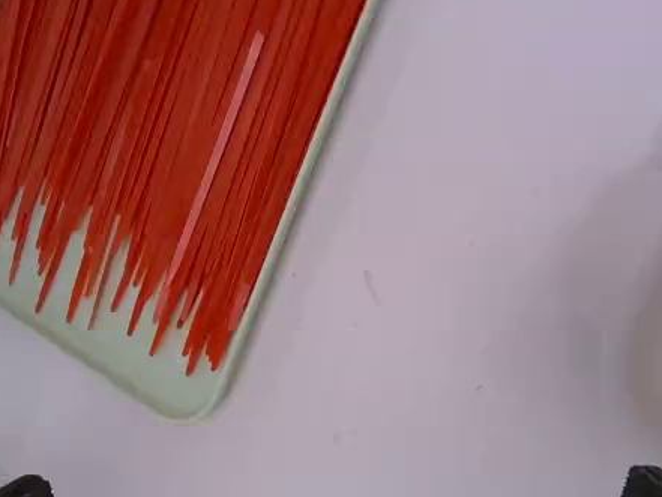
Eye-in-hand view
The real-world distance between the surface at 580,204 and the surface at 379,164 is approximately 3.8 inches.
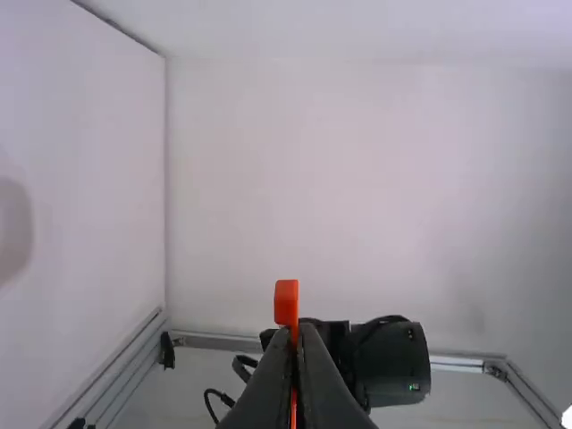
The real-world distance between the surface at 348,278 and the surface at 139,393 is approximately 23.7 inches.
